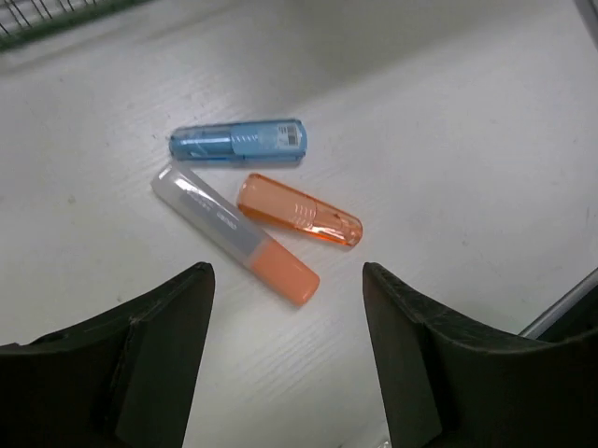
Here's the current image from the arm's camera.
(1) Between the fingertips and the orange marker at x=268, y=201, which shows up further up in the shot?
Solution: the orange marker at x=268, y=201
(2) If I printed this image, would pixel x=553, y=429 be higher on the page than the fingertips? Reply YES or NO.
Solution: NO
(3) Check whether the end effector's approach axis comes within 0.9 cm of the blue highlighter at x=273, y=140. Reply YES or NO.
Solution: NO
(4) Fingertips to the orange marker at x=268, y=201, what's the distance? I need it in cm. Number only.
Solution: 8.6
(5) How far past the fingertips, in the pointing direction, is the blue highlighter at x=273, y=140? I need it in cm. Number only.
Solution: 10.7
